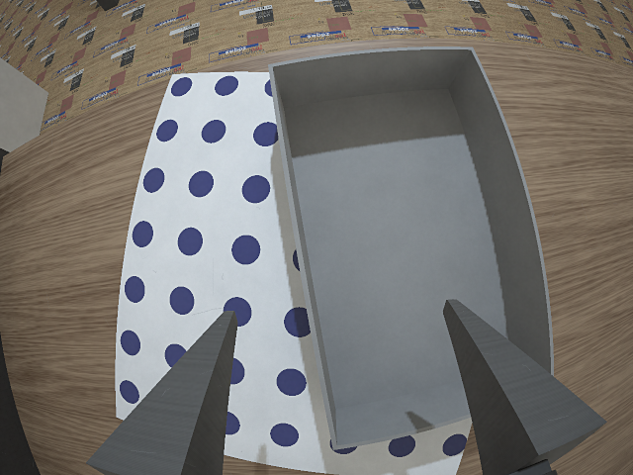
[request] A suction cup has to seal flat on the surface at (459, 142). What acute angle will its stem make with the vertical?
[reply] Approx. 0°.
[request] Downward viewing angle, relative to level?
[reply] Approx. 82°.
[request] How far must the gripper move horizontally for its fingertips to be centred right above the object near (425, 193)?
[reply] Approx. 0.076 m.
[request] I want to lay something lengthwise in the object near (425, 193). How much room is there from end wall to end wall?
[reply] Approx. 0.267 m.
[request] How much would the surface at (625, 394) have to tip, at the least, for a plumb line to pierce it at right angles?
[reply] Approx. 0°.
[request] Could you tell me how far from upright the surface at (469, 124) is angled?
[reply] Approx. 0°.
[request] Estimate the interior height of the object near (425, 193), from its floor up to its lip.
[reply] Approx. 0.063 m.
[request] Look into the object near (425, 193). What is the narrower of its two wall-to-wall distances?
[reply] Approx. 0.162 m.
